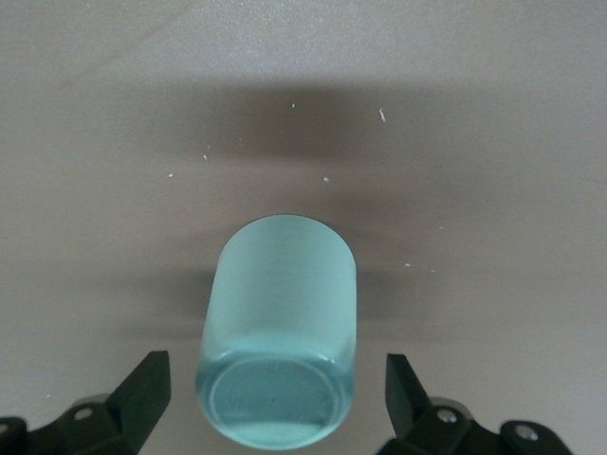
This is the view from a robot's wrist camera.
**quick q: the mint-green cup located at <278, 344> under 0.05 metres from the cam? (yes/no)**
No.

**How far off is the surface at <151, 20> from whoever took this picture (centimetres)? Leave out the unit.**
15.1

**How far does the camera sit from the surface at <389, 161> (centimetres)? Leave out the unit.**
17.5

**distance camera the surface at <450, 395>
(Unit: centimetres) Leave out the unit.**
23.8

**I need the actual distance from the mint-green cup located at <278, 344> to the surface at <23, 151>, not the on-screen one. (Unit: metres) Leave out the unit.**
0.157

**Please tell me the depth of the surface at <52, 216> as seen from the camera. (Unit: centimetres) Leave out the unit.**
18.7

